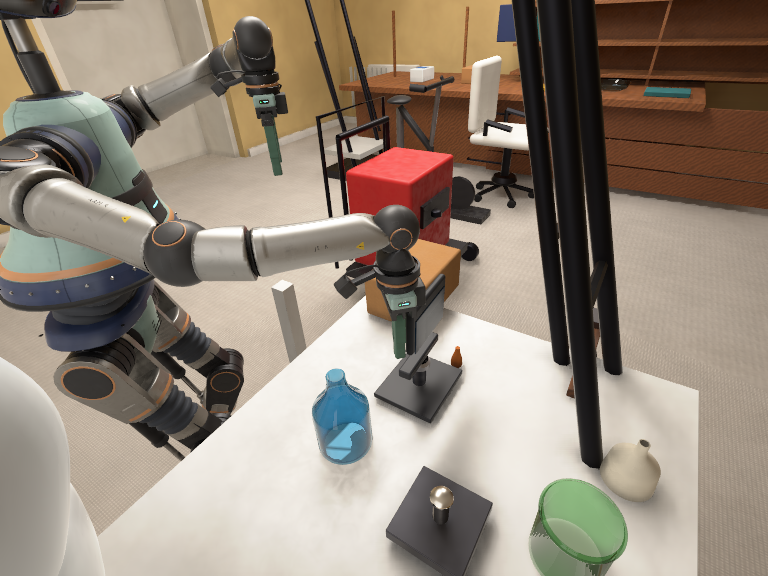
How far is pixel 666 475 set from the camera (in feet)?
2.200

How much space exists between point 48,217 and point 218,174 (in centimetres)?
427.3

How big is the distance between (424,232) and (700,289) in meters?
1.644

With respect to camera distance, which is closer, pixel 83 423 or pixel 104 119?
pixel 104 119

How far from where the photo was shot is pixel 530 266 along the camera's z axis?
102.04 inches

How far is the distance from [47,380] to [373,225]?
7.243 ft

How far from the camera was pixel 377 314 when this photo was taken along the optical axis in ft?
3.413

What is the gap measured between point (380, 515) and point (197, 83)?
0.995 metres

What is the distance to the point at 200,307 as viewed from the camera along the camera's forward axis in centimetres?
238.3

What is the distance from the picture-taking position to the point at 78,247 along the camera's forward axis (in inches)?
28.91

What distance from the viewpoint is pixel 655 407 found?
2.567 feet

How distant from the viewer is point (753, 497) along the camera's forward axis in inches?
53.16

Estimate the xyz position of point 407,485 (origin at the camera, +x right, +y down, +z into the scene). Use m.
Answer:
(0.039, 0.331, 0.676)

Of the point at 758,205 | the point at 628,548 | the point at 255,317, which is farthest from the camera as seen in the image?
the point at 758,205

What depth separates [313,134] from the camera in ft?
18.636

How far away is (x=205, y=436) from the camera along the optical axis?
3.457ft

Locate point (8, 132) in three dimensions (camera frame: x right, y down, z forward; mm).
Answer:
(-633, -262, 679)

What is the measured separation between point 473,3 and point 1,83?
4452 mm

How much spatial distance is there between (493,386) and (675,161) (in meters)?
3.299

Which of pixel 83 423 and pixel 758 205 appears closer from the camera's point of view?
pixel 83 423

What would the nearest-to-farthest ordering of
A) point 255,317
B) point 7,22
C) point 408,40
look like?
point 7,22 → point 255,317 → point 408,40

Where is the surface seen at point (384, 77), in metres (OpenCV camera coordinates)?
(0.006, -2.421, 4.635)

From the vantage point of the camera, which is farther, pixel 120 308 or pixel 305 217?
pixel 305 217
